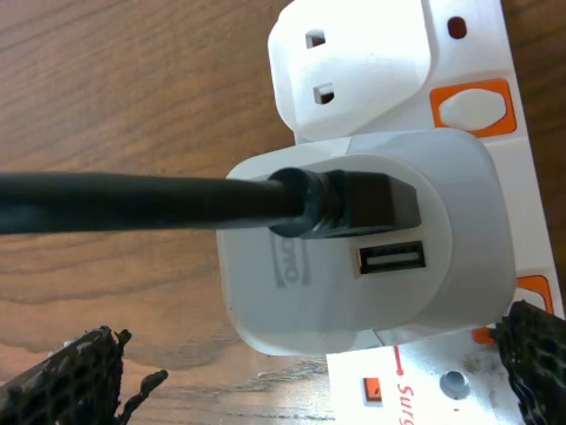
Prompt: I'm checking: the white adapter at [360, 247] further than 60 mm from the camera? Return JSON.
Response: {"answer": true}

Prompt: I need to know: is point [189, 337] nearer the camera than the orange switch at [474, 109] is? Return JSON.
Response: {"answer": false}

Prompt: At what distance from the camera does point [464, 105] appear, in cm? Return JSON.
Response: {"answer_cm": 10.2}

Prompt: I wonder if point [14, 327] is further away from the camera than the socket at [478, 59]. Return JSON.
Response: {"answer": true}

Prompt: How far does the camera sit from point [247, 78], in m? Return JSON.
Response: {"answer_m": 0.160}

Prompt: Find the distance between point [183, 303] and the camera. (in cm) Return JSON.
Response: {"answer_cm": 17.2}

